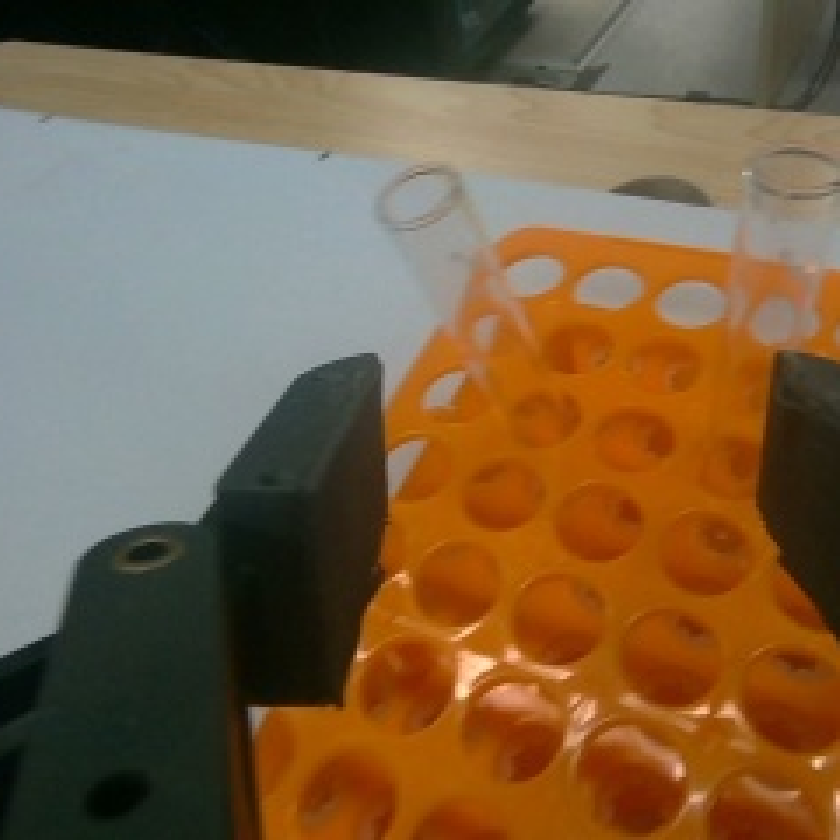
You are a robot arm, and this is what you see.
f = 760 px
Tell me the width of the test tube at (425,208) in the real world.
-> 1.5 centimetres.
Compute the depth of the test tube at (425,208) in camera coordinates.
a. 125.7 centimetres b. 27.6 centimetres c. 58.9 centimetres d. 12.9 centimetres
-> d
